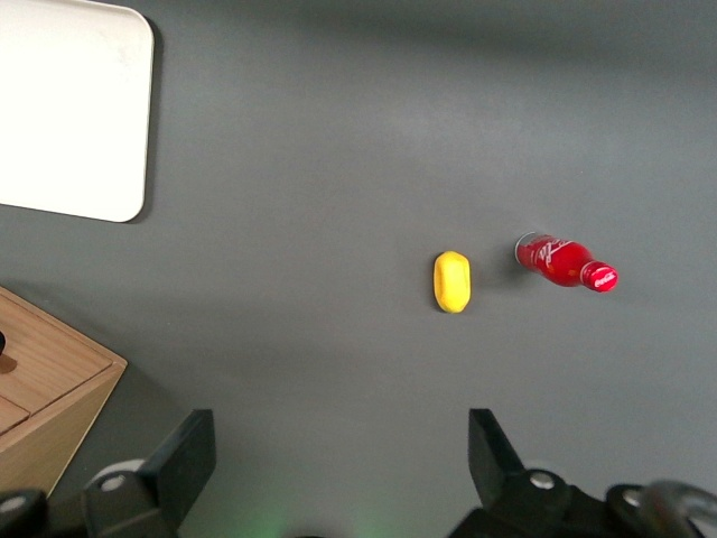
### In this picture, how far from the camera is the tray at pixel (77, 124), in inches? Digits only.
22.0

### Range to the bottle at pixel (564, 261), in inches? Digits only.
18.1

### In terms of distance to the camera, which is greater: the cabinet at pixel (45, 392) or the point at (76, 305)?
point at (76, 305)

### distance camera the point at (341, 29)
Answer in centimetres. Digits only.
53.9

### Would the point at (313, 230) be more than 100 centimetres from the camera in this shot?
no

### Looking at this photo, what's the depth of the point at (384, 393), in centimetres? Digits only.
62.7

